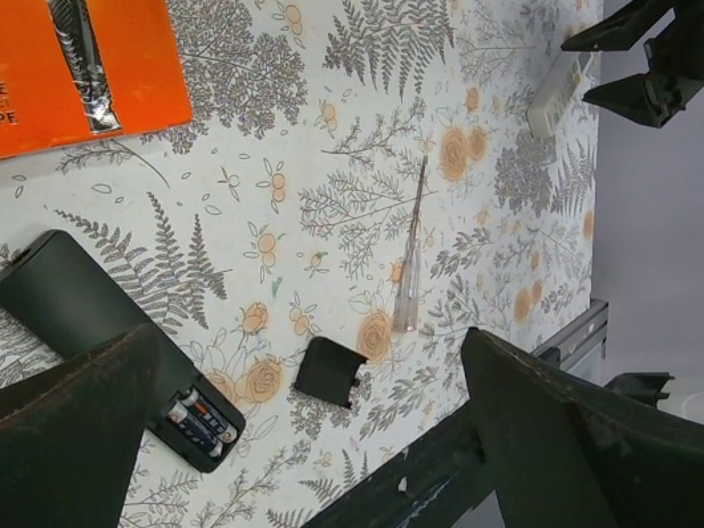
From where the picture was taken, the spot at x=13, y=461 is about 7.5cm away.
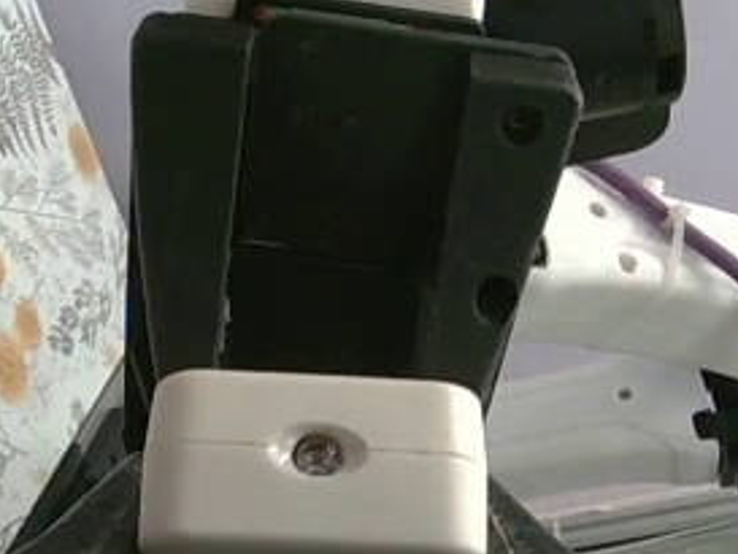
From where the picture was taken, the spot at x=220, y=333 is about 19.8cm away.
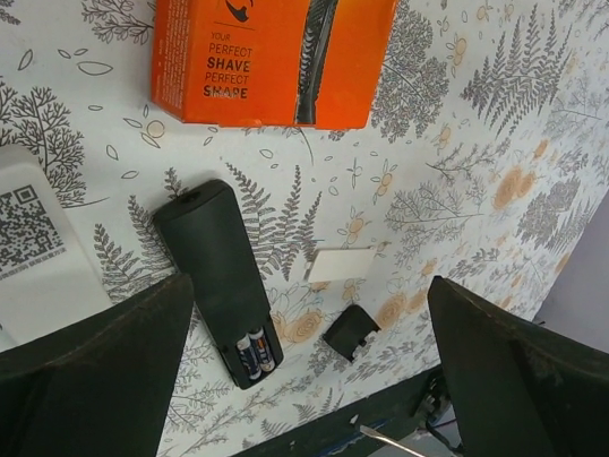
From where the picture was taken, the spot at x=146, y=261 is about 20.7cm away.
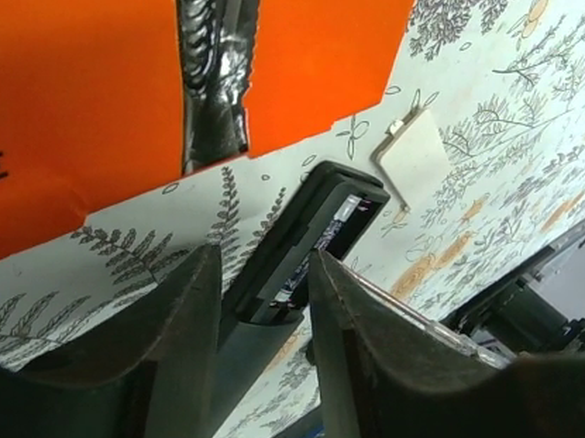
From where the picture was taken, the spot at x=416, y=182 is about 21.9cm away.
